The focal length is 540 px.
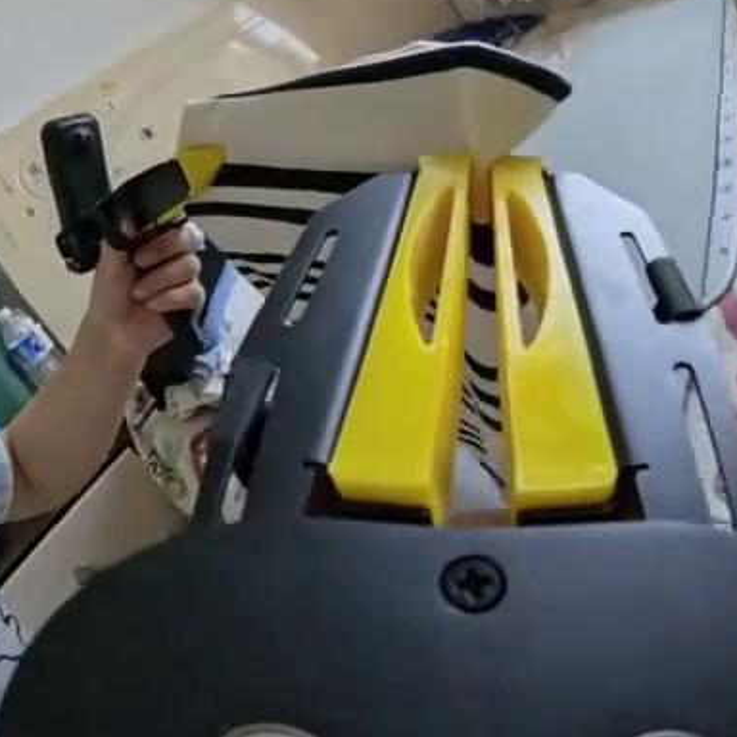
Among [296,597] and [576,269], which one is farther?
[576,269]

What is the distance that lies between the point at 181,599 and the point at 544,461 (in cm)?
4.5

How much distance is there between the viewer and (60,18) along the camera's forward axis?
129.8cm

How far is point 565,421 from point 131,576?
0.182 feet

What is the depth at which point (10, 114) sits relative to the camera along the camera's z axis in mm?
1290

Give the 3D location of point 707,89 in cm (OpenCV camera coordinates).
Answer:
(64.5, -49.3, 79.0)

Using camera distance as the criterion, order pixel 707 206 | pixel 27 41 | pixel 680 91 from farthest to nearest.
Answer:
pixel 27 41, pixel 680 91, pixel 707 206

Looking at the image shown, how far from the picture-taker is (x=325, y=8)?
5.874 ft

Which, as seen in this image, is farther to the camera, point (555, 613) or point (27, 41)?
point (27, 41)

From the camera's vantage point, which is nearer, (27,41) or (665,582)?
(665,582)

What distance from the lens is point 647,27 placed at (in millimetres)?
1154

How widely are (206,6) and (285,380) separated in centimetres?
197.4

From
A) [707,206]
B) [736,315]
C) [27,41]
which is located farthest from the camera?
[27,41]

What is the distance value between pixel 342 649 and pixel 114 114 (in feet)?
5.728

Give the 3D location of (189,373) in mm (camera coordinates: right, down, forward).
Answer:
(-262, 17, 800)

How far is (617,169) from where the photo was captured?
797 mm

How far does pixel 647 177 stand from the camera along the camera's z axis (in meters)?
0.735

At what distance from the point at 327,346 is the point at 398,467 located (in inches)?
0.85

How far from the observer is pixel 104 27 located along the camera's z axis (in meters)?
1.379

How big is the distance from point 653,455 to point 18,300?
5.363 ft

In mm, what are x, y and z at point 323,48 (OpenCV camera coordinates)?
(-208, -1171, 1794)

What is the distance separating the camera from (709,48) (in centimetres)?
87.9

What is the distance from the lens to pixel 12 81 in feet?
4.164
